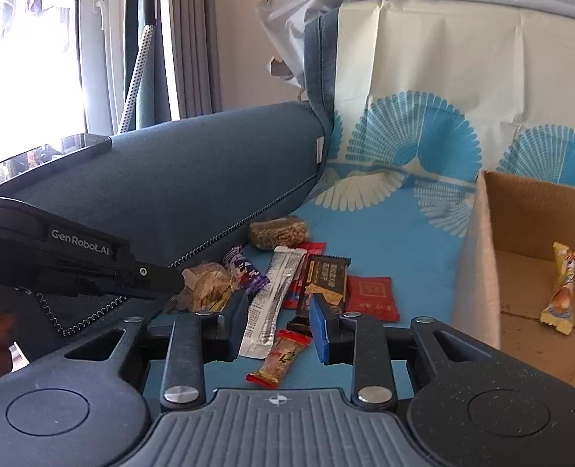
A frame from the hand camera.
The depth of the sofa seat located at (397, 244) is 45.7 cm.
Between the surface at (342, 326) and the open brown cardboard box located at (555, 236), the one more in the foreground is the surface at (342, 326).
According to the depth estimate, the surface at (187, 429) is 4.7 cm from the camera.
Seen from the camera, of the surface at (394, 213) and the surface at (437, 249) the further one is the surface at (394, 213).
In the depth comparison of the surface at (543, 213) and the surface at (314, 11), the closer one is the surface at (543, 213).
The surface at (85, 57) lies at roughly 82.1 cm from the camera.
